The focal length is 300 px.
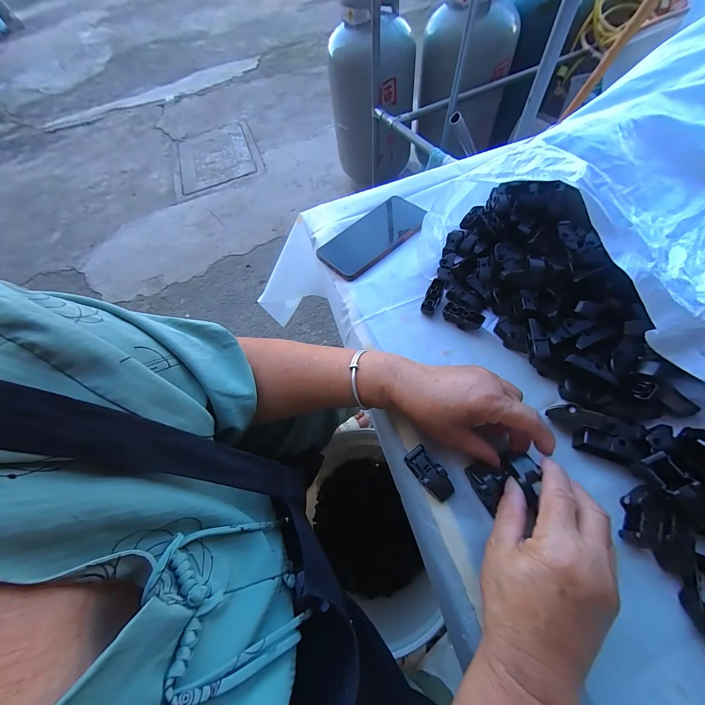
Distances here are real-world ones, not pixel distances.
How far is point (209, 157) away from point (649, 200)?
77.88 inches

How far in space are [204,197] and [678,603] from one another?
1.87 meters

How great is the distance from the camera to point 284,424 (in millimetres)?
365

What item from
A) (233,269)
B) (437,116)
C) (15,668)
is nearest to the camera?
(15,668)

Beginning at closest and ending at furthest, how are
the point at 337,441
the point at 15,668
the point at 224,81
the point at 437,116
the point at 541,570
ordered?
the point at 15,668 < the point at 541,570 < the point at 337,441 < the point at 437,116 < the point at 224,81

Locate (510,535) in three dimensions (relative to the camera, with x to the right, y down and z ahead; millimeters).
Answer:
(116, 134, 219)

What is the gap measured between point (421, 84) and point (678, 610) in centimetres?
151.2

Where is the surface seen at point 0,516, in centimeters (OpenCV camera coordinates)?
(-15.7, 7.3, 13.3)

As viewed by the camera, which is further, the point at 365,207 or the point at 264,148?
the point at 264,148

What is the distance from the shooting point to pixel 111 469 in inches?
7.09

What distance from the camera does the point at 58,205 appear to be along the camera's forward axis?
1516 mm

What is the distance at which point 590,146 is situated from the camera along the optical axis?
10.14 inches

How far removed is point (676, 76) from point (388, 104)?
36.57 inches

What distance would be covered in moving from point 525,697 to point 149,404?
0.28 meters

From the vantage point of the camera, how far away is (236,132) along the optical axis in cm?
176.6

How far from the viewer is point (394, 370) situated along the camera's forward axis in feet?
0.91

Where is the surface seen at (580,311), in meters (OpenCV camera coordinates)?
(0.232, -0.042, 0.305)

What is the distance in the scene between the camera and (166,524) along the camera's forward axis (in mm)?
198

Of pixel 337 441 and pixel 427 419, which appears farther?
pixel 337 441

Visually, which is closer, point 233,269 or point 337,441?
point 337,441

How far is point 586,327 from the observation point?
0.982ft

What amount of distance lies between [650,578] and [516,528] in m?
0.12

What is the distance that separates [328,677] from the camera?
0.753ft
